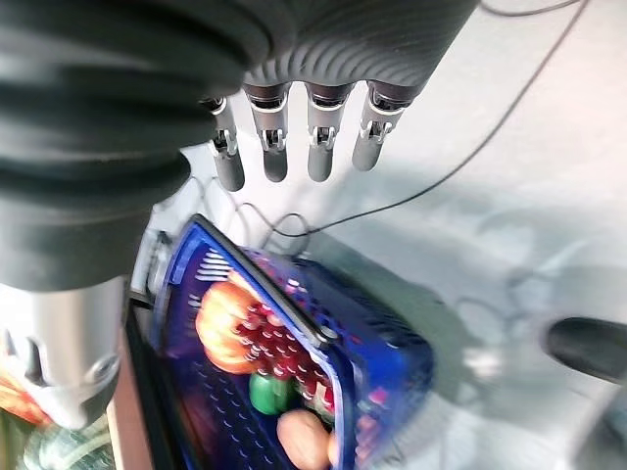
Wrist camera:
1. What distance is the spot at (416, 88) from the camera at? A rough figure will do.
9 centimetres
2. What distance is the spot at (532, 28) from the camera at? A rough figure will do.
52 centimetres
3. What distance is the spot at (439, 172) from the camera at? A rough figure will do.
60 centimetres
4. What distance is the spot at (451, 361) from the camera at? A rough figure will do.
56 centimetres
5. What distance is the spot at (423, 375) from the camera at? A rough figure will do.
46 centimetres
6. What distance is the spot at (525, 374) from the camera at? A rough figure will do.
48 centimetres
